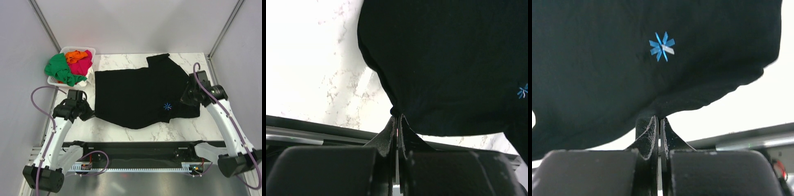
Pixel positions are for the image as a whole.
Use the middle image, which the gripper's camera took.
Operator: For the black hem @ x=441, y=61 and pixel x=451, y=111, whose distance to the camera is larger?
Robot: Pixel x=451, y=111 is the more distant one.
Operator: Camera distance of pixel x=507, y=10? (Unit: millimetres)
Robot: About 299 millimetres.
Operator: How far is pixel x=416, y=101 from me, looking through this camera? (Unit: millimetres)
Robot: About 312 millimetres from the camera.
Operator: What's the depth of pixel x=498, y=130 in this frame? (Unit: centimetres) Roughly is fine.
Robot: About 42 centimetres from the camera.
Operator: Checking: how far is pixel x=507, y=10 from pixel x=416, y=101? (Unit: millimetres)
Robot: Around 243 millimetres.
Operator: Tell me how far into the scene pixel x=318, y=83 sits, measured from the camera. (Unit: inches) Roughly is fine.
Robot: I'd say 9 inches.
